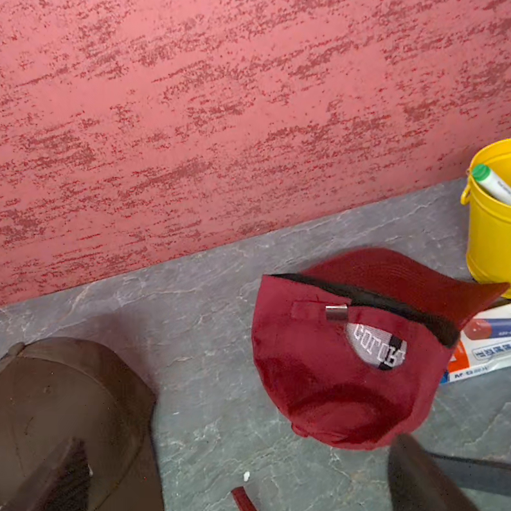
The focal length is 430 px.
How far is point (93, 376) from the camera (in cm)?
41.1
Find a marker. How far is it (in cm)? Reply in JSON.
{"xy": [488, 180], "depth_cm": 38.1}
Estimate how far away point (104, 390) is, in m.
0.41
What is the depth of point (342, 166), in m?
0.53
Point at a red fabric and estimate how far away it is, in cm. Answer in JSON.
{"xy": [347, 403], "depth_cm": 36.4}
